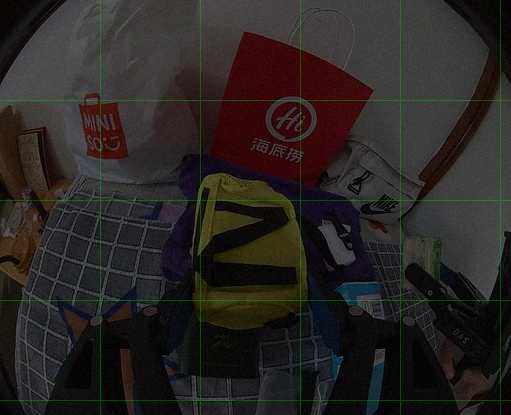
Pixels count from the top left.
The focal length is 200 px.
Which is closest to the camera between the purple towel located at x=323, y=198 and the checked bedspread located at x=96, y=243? The checked bedspread
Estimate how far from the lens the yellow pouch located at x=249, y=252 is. Roughly 10.3 cm
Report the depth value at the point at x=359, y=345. Roughly 5.0 cm
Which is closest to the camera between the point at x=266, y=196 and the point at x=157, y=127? The point at x=266, y=196
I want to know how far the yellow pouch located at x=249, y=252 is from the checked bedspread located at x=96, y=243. Roughly 25.5 cm
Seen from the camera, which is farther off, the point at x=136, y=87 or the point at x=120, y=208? The point at x=120, y=208
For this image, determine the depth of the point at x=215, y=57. Roughly 27.0 cm
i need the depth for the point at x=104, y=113 Roughly 16.0 cm
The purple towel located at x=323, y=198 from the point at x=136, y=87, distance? Roughly 38.8 cm
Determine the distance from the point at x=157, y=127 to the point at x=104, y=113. Roughly 7.7 cm
